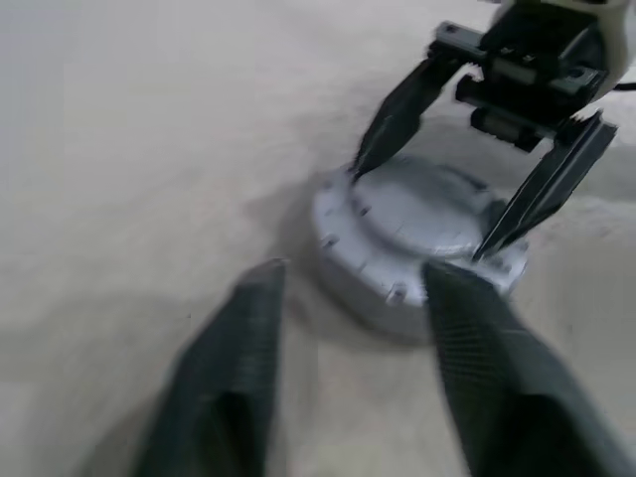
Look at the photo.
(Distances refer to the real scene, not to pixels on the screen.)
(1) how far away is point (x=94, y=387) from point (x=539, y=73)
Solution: That's roughly 23.1 centimetres.
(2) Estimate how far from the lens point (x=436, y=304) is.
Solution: About 9.5 centimetres from the camera.
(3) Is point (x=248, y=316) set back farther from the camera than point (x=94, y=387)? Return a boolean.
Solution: false
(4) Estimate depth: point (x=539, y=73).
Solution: Roughly 16.6 centimetres.
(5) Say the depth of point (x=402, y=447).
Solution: Approximately 14.9 centimetres.
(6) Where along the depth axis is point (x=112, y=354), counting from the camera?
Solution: Point (x=112, y=354) sits about 17.0 centimetres away.
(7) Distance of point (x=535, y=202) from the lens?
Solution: Roughly 16.0 centimetres.
